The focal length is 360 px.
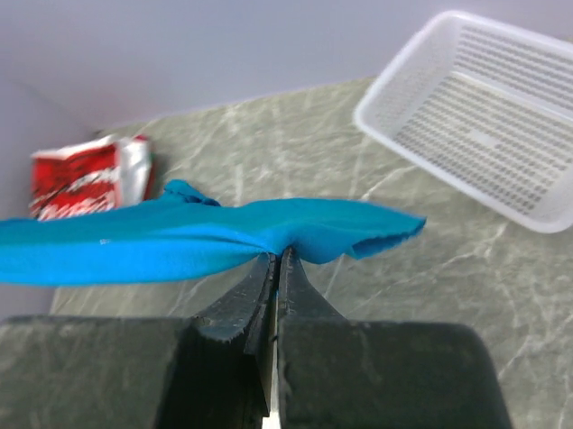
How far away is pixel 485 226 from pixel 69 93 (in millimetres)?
963

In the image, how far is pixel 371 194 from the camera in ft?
2.106

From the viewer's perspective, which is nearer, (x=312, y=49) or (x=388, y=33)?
(x=388, y=33)

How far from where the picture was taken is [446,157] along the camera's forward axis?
1.998 ft

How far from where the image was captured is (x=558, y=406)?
0.451 meters

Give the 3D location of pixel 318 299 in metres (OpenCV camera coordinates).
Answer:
(0.008, 0.022, 0.090)

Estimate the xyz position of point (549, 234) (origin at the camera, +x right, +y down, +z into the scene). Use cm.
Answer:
(39.2, 3.0, 51.7)

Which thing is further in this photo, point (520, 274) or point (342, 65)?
point (342, 65)

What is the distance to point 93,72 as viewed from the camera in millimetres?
801

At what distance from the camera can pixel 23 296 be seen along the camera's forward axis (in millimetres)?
823

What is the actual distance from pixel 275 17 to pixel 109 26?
0.323 m

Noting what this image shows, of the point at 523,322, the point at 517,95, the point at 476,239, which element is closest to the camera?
the point at 523,322

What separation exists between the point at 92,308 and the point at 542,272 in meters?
0.867

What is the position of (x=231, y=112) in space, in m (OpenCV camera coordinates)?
(-0.129, -0.242, 0.838)

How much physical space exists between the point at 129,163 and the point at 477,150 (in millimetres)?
698

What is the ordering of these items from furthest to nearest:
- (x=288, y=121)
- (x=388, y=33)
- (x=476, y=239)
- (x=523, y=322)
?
1. (x=288, y=121)
2. (x=388, y=33)
3. (x=476, y=239)
4. (x=523, y=322)

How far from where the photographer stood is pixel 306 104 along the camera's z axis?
2.507ft

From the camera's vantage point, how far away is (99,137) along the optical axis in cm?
100.3

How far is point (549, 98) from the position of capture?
558mm

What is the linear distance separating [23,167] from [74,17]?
15.45 inches

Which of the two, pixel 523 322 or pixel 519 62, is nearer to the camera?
pixel 523 322

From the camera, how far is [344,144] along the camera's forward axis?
697mm

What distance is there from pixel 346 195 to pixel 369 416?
640mm
